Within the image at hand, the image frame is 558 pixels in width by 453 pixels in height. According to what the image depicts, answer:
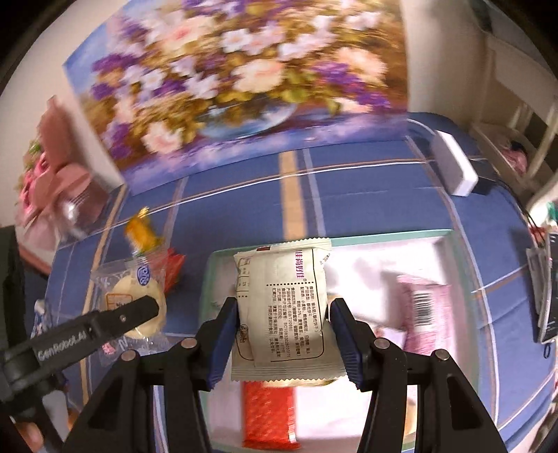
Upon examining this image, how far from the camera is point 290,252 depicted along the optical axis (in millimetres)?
126

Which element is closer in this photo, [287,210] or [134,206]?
[287,210]

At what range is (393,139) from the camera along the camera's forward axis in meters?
0.312

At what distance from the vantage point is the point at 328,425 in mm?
154

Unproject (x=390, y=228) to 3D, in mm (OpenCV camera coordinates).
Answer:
(134, -21, 242)

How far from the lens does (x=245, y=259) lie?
0.415 ft

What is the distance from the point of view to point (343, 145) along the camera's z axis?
0.327 metres

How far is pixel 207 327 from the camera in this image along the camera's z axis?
0.278 ft

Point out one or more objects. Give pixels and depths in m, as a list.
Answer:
- red packet (268,414): 0.162 m
- white box (453,167): 0.225 m
- flower painting (237,83): 0.247 m
- pink packet (425,303): 0.161 m
- cream snack packet (282,307): 0.110 m
- cake (137,294): 0.139 m

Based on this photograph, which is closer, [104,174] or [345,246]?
[345,246]

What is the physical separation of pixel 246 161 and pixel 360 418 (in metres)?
0.407

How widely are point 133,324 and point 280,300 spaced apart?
104 mm

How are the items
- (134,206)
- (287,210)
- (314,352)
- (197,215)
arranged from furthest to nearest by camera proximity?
(134,206) → (197,215) → (287,210) → (314,352)

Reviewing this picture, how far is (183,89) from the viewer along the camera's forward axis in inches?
9.56

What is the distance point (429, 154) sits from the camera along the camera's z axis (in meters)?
0.285

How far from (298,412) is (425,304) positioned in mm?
162

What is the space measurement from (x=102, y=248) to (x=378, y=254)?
0.527 metres

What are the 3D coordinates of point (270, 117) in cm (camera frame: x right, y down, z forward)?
(-1.8, -20.3, 29.6)
